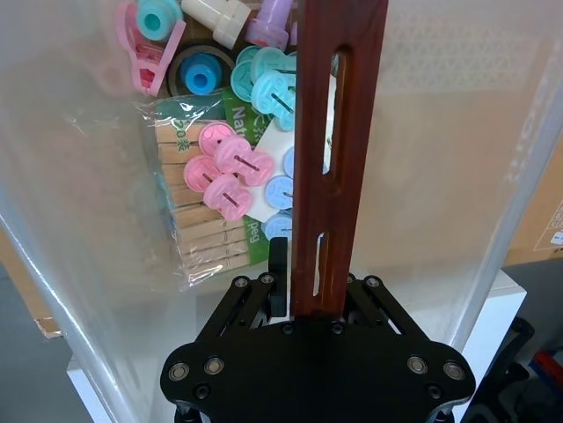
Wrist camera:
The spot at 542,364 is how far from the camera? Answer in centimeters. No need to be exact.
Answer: Around 157 centimeters.
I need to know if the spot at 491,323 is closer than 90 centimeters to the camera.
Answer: Yes.
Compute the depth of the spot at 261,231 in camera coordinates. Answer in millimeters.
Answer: Around 273 millimeters.
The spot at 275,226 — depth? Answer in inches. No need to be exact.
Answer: Around 10 inches.
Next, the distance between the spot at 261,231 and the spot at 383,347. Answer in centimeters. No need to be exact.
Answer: Around 17 centimeters.
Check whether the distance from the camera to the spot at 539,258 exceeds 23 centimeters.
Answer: Yes.
